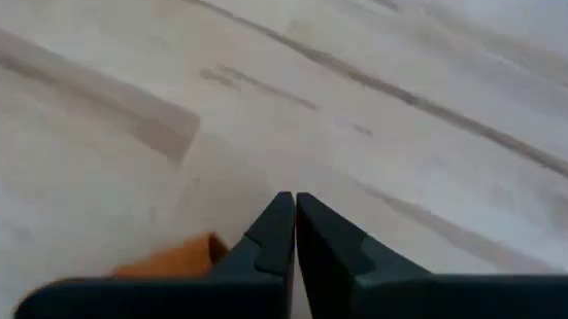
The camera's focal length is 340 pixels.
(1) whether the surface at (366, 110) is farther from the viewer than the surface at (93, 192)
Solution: Yep
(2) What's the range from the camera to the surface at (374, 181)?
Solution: 12.8 cm
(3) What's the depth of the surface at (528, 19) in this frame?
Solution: 16.0 cm
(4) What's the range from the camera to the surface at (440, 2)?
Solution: 15.3 cm
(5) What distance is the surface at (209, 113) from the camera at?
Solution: 12.2 cm
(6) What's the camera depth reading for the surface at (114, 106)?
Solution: 11.6 cm
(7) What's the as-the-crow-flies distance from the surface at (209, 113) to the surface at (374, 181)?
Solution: 6.6 cm
